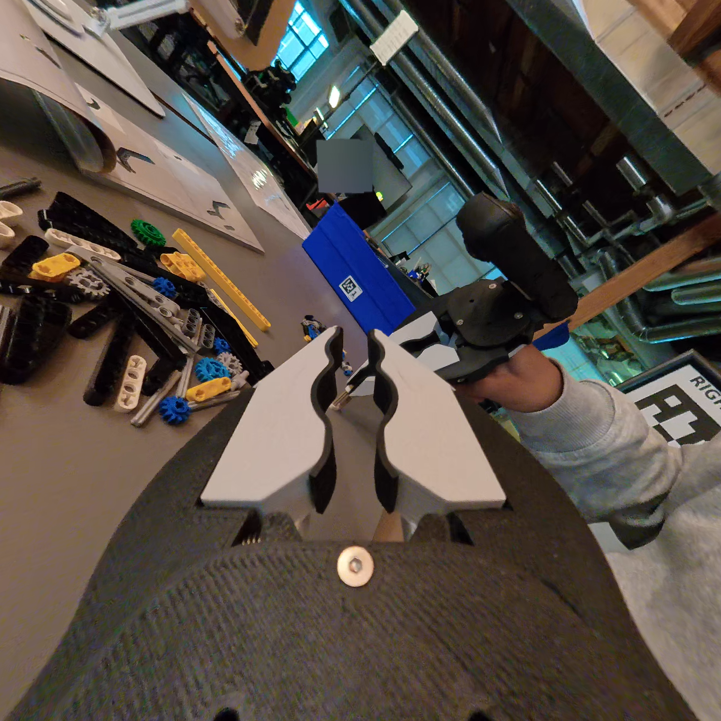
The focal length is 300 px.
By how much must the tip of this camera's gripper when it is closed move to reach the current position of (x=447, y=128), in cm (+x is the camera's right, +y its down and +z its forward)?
(143.0, -380.1, 482.5)

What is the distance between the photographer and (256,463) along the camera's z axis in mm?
72

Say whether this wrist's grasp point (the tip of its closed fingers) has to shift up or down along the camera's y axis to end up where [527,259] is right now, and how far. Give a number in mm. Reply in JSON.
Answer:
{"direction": "up", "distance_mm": 48}

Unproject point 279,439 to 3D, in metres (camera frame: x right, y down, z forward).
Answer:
(-0.021, 0.020, 0.078)

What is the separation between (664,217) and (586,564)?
3366 millimetres

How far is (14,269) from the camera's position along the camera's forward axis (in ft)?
0.409

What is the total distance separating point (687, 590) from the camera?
18.6cm

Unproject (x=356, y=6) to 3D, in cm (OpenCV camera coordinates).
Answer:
(-6.0, -542.2, 463.4)

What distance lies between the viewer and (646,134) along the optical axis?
6.692ft

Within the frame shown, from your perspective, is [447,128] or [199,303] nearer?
[199,303]

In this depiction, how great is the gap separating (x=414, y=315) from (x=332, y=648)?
0.842 ft

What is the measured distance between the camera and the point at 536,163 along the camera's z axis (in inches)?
156.79

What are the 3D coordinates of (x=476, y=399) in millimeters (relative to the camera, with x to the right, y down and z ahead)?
(106, 36, 276)

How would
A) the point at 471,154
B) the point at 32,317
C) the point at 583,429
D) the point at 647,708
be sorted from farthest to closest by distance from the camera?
the point at 471,154
the point at 583,429
the point at 32,317
the point at 647,708

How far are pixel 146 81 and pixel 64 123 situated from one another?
1.091 feet

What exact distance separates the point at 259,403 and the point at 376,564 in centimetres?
5.5

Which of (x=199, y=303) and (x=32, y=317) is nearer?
(x=32, y=317)

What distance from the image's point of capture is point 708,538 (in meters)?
0.206

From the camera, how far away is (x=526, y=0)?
2157 millimetres

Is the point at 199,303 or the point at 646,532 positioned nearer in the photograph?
the point at 199,303

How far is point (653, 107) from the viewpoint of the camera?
6.234 ft

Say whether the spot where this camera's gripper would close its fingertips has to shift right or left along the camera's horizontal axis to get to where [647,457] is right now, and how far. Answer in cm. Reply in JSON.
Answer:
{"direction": "right", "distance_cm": 26.2}

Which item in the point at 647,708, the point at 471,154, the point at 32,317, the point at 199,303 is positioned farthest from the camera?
the point at 471,154

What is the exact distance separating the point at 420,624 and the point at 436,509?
0.075ft

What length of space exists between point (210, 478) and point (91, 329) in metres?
0.120

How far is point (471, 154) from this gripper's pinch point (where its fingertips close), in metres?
5.893

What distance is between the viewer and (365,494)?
243 mm
